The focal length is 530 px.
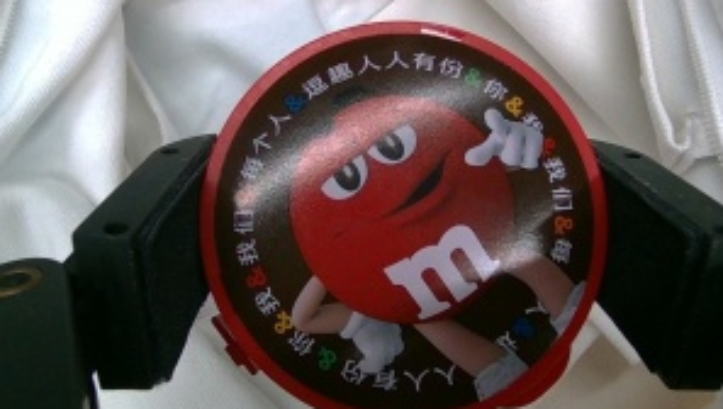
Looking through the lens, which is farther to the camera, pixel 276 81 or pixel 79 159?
pixel 79 159

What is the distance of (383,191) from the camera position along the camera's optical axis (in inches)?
3.21

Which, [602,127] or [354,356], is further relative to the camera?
[602,127]

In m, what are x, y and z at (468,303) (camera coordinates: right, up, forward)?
(0.016, -0.015, 0.081)

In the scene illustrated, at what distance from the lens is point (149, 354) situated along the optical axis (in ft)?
0.237

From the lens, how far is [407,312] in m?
0.081

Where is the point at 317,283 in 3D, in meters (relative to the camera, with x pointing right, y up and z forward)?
(-0.007, -0.012, 0.081)

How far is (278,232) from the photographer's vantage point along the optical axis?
0.268 ft

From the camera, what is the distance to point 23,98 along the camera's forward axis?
15.0 centimetres

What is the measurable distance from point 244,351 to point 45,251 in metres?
0.099

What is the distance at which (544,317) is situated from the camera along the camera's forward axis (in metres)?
0.081

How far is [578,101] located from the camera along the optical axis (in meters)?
0.192

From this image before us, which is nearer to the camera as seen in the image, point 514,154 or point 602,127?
point 514,154

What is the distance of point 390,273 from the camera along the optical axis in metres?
0.081

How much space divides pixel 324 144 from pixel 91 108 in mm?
114

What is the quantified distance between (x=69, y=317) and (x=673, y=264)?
0.078m

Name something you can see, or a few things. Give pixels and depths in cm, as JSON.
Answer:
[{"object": "round red candy tin", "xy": [405, 220], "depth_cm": 8.1}]

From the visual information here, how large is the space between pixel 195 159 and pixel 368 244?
0.109 ft
